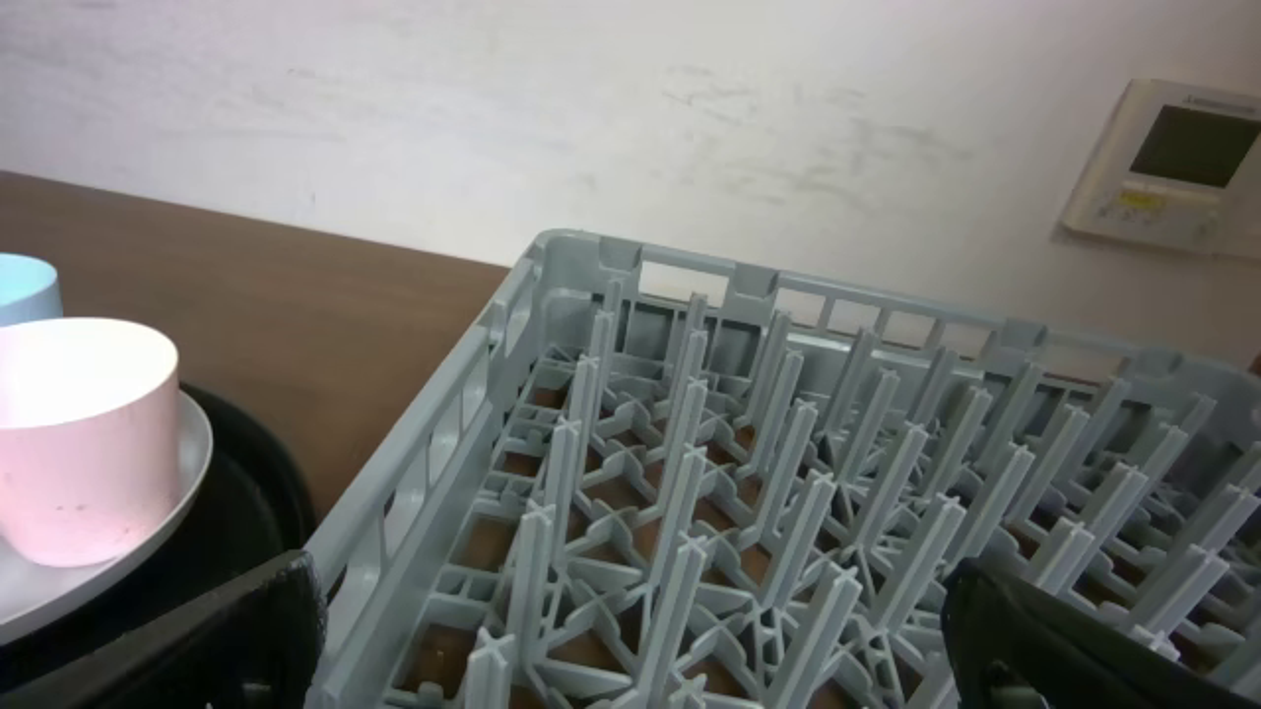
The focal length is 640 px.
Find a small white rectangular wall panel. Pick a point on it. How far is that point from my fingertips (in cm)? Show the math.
Where the fingertips would meet: at (623, 587), depth ≈ 9.5 cm
Small white rectangular wall panel: at (1177, 158), depth ≈ 51.5 cm
Ahead = object depth − fingertip depth = 51.5 − 9.5 = 42.0 cm
Right of the fingertips ≈ 45.0 cm
Down from the fingertips ≈ -19.3 cm
Total distance = √(ahead² + right² + down²) = √(42.0² + 45.0² + (-19.3)²) = 64.5 cm
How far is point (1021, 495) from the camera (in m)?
0.40
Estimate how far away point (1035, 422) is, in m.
0.45
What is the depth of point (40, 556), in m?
0.26
